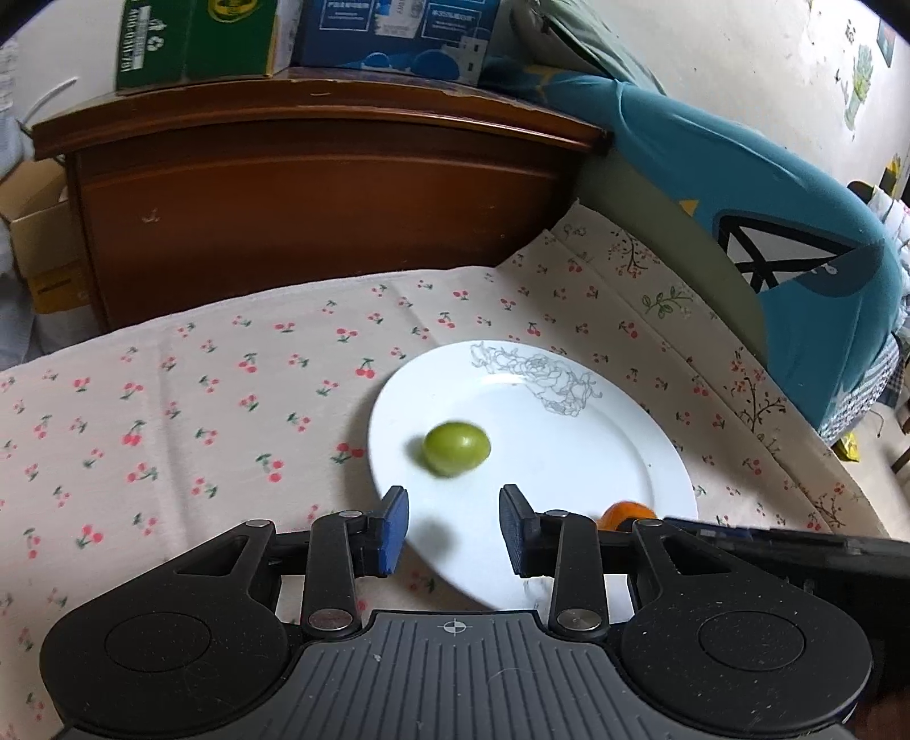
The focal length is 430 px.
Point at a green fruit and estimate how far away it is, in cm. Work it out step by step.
Location: (457, 448)
Edges: (421, 462), (486, 434)
Span in pixels = √((486 − 421)² + (462 − 434)²) = 71 px
Actual span ≈ 3.7 cm
Distance = focal length × actual span ÷ span in pixels = 430 × 3.7 ÷ 71 = 22.4 cm
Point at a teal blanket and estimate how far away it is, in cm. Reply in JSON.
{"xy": [768, 229], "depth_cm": 22.8}
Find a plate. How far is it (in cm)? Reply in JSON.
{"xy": [569, 432], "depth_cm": 26.9}
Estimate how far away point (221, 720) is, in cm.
3.5
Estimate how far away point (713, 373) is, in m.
0.290
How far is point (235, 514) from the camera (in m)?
0.180
